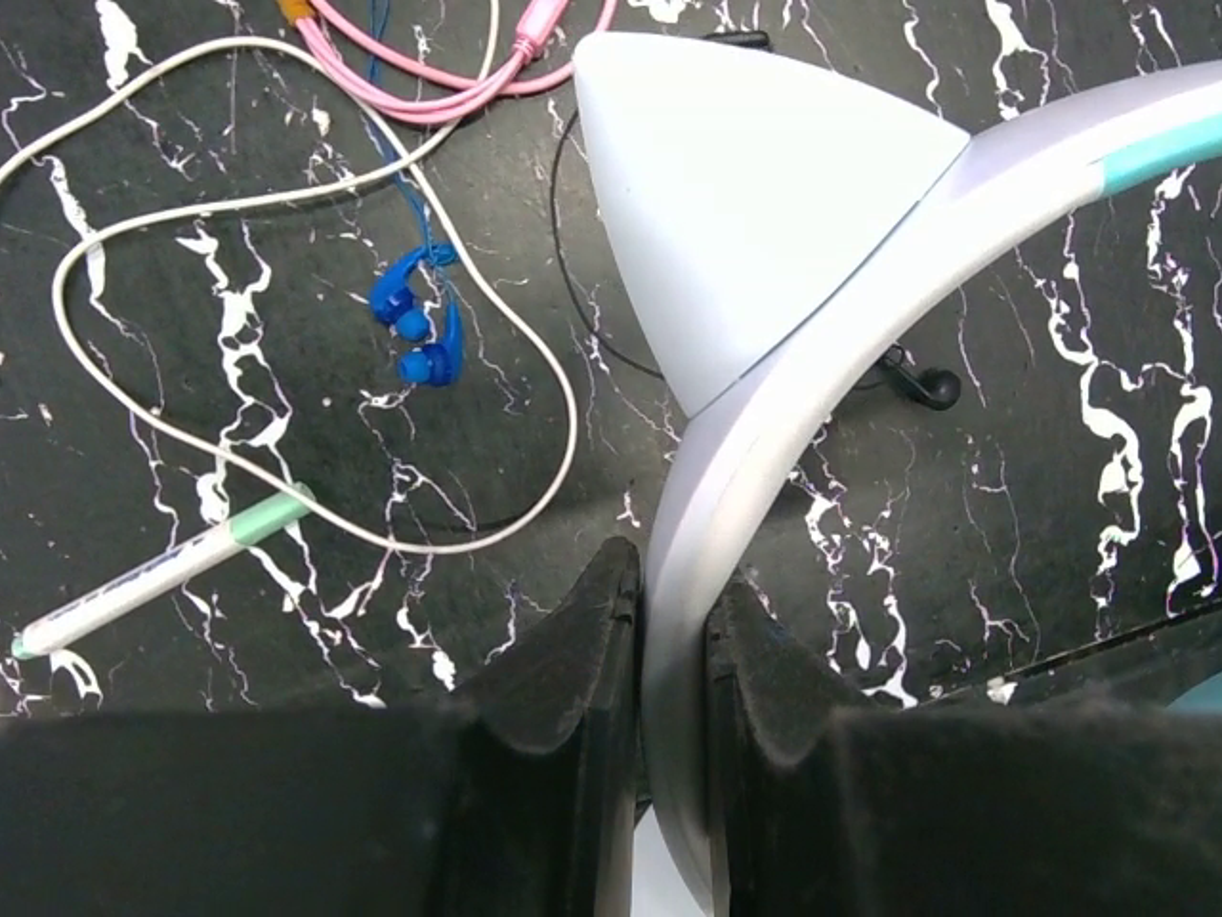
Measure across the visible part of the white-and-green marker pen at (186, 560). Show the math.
Physical size: about 11.8 cm
Edge pixels: (12, 653), (298, 501)
Size in the image = sqrt((298 - 12)^2 + (653 - 501)^2) = 324 px
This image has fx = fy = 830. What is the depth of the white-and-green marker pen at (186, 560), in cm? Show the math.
Depth = focal length * physical size / size in the image = 830 * 11.8 / 324 = 30.2 cm
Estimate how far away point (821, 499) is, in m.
0.356
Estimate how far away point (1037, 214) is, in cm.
9.2
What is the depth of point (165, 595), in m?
0.320
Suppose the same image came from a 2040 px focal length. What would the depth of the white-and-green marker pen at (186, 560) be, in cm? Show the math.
Depth = focal length * physical size / size in the image = 2040 * 11.8 / 324 = 74.3 cm
